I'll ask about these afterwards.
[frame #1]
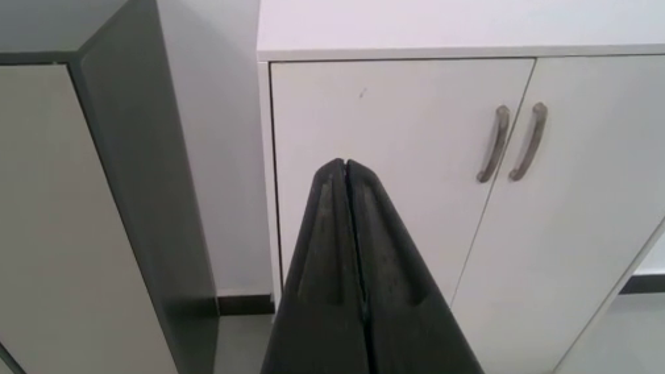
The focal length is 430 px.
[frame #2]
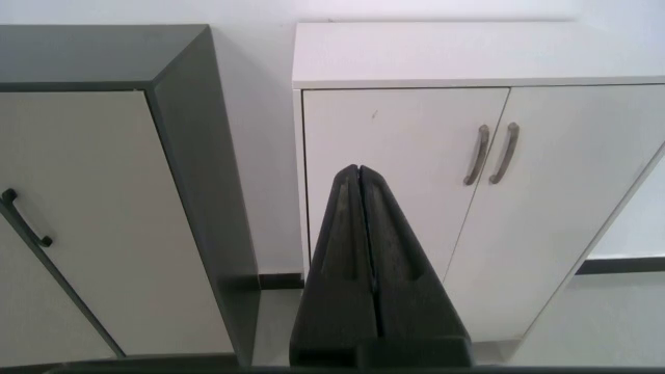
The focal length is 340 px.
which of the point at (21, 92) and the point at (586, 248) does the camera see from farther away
The point at (586, 248).
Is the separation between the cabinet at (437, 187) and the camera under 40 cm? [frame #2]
No.
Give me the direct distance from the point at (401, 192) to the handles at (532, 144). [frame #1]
About 16.2 cm.
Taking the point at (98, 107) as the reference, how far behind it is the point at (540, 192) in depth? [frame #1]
About 13.0 cm.
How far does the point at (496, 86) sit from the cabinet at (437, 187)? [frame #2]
About 17.4 cm.
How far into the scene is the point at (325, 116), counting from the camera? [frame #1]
About 47.6 cm.
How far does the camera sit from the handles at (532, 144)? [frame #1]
About 52.4 cm.
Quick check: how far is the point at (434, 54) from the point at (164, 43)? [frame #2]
About 43.2 cm.
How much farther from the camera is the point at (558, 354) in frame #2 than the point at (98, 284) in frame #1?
42.8 cm.
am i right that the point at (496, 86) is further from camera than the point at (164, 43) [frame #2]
No.
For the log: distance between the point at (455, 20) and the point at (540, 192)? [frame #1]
About 25.4 cm.
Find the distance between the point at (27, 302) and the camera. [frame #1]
About 63.1 cm.
